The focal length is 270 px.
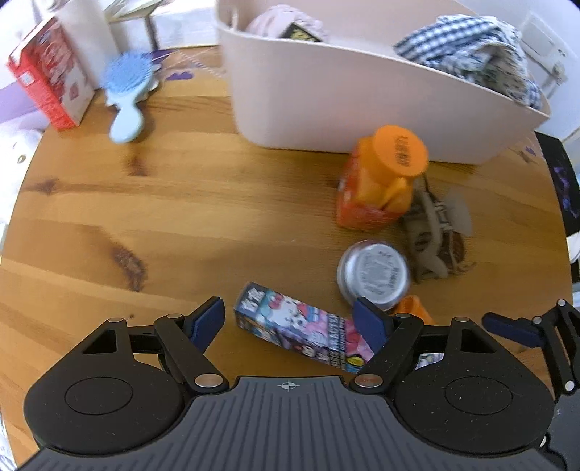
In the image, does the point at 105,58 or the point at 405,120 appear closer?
the point at 405,120

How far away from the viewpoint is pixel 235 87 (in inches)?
6.02

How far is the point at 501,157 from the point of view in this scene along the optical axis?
0.260 meters

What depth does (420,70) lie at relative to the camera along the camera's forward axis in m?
0.112

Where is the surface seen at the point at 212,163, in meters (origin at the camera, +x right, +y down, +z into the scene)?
(-0.064, -0.064, 0.217)

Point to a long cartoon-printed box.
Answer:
(301,335)

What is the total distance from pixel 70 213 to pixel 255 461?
26.3 centimetres

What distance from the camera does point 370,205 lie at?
6.48 inches

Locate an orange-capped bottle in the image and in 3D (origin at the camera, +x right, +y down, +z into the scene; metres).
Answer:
(381, 181), at (0.054, -0.034, 0.151)

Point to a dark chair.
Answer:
[562, 181]

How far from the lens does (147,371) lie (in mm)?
61

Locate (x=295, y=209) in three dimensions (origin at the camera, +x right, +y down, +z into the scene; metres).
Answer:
(0.005, -0.024, 0.211)

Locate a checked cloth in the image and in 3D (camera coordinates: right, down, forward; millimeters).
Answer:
(471, 69), at (111, -104, 111)

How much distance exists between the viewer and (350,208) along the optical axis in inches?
7.13

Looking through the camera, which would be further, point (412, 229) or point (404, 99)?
point (412, 229)

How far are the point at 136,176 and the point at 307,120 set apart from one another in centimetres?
15.4

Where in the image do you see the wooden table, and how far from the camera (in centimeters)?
(181, 203), 20.5 centimeters

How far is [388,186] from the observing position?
0.493ft

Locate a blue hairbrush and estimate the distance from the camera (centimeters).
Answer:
(127,98), 21.0 centimeters

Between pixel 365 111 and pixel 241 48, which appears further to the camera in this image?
pixel 365 111

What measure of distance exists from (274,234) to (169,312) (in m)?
0.099

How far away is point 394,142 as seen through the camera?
14.4 centimetres

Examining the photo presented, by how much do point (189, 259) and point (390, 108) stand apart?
0.175 metres
